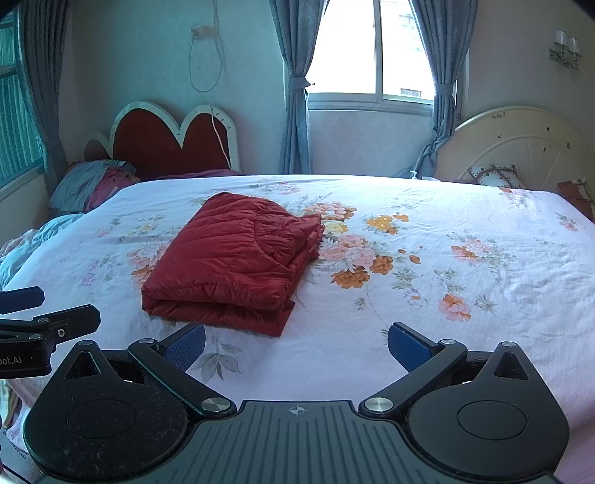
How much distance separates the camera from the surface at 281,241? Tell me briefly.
The camera sees the surface at 281,241 at a depth of 12.2 inches.
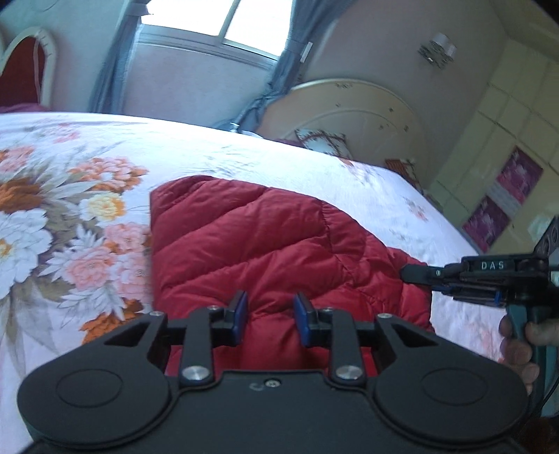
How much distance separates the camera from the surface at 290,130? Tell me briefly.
The camera sees the surface at 290,130 at a depth of 56.6 inches.
